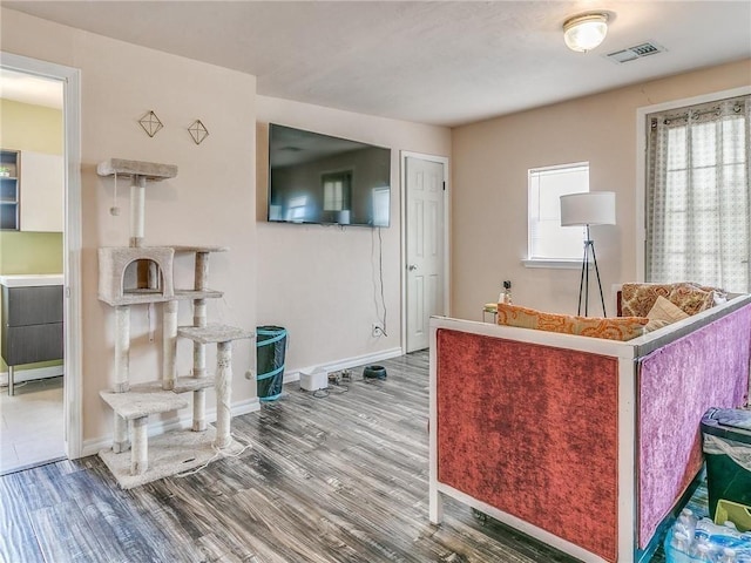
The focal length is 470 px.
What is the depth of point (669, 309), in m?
2.557
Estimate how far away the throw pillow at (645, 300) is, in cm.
329.7
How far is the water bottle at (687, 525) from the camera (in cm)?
176.3
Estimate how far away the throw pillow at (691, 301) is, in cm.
286.7
